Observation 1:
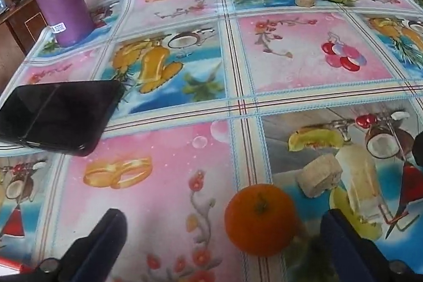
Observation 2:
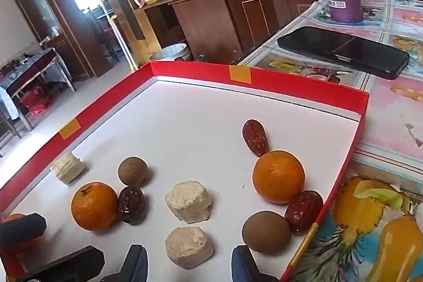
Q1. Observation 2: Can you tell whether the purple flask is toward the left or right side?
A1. Right

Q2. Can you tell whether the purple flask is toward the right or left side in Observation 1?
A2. Left

